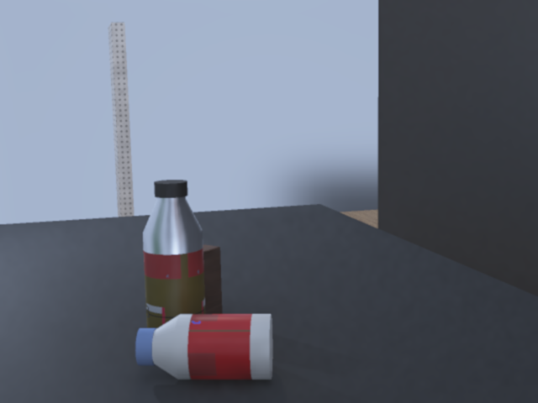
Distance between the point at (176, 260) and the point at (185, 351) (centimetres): 9.9
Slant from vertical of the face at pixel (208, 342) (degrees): 28
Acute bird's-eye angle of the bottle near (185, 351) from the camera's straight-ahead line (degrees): 87
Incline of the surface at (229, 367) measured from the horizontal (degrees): 72
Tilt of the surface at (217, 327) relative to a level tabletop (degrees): 35
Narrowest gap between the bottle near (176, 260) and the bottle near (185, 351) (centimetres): 3.2
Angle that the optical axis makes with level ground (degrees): 9
